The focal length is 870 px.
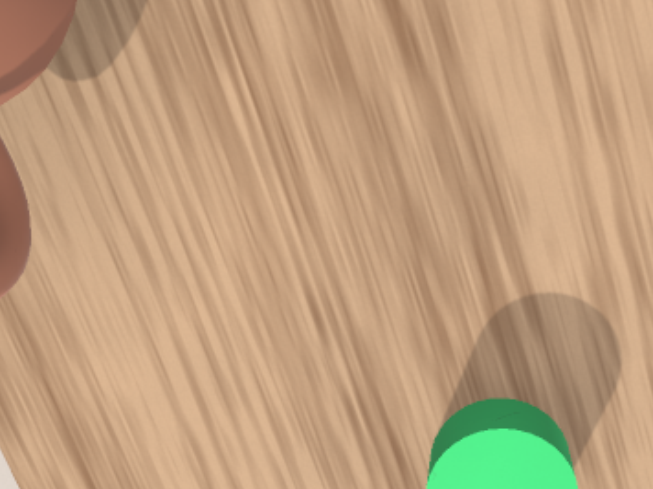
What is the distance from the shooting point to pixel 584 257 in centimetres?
18.9

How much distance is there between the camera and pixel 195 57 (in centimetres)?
19.6

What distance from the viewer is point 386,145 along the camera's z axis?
0.631 feet

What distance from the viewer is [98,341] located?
213 millimetres

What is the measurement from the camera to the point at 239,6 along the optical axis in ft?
0.630

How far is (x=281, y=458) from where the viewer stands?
211 millimetres

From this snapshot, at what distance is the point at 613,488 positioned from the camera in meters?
0.198

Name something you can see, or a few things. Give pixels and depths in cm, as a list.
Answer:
- cap (501, 482): 18.3 cm

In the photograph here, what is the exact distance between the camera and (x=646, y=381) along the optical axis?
192 mm
